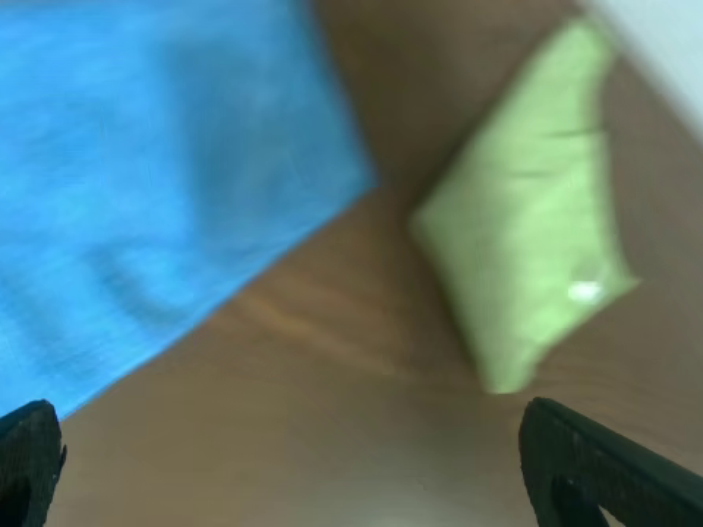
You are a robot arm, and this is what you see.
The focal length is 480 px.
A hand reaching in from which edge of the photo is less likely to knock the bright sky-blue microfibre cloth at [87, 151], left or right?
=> Right
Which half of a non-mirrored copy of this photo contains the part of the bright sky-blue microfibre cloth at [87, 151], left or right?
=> Left
